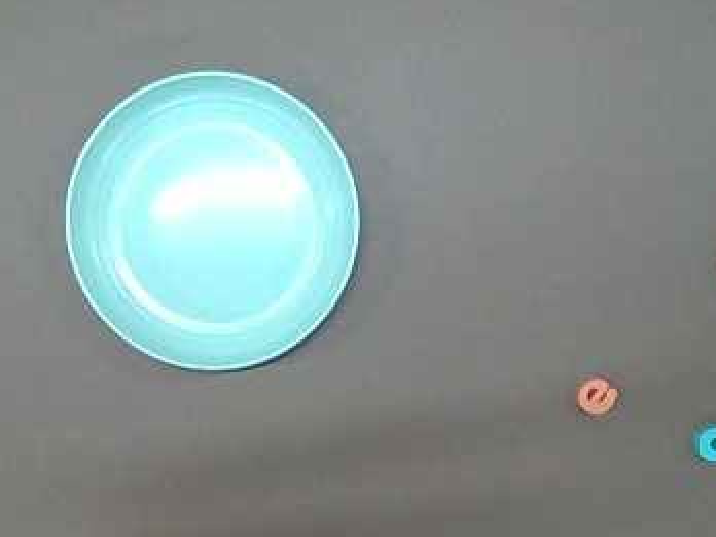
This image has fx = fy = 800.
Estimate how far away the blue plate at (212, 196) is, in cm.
53.2
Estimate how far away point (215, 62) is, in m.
0.542
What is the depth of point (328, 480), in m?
0.576
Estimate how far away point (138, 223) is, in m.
0.547
